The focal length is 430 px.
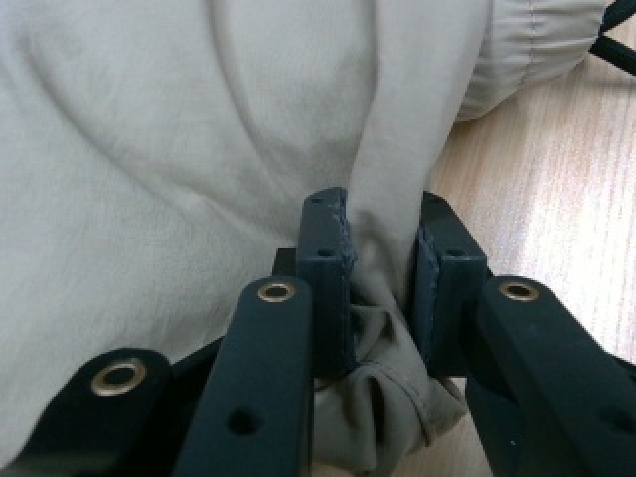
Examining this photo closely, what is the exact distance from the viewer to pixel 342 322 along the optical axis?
0.083m

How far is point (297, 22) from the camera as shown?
0.392 feet

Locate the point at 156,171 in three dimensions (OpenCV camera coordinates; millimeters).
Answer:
(-48, -20, 132)

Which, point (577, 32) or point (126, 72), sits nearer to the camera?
point (577, 32)

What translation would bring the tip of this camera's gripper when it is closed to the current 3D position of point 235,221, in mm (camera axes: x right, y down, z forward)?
(-39, -7, 11)

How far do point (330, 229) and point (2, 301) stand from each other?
0.101 meters

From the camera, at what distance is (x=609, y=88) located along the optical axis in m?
0.125

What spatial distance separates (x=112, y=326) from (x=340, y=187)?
68mm

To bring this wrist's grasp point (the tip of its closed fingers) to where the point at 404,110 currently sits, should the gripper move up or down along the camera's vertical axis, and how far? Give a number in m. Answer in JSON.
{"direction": "up", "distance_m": 0.032}

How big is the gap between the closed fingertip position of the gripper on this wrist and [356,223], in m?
0.017

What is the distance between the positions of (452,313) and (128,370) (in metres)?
0.056

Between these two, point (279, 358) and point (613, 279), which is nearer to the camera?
point (279, 358)

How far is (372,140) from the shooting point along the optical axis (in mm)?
102

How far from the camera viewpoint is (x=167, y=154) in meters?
0.132

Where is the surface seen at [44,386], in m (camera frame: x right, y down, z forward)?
(-0.068, 0.037, 0.111)

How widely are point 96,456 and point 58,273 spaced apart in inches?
3.56

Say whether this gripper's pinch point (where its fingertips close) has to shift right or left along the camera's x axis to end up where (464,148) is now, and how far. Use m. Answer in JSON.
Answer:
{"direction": "right", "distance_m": 0.027}

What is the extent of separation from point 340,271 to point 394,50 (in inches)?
2.25

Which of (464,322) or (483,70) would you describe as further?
(483,70)

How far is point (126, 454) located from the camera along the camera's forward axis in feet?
0.167

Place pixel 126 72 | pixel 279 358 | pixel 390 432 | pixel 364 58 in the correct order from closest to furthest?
pixel 279 358 < pixel 390 432 < pixel 364 58 < pixel 126 72

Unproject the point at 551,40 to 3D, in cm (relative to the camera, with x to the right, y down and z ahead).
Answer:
(5.5, -4.6, 9.8)

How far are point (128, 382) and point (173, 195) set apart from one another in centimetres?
7.6

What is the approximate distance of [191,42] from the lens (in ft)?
0.455

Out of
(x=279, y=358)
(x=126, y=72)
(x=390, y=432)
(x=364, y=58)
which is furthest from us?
(x=126, y=72)

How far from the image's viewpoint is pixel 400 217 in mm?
93

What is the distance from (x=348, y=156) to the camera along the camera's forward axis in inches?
4.50
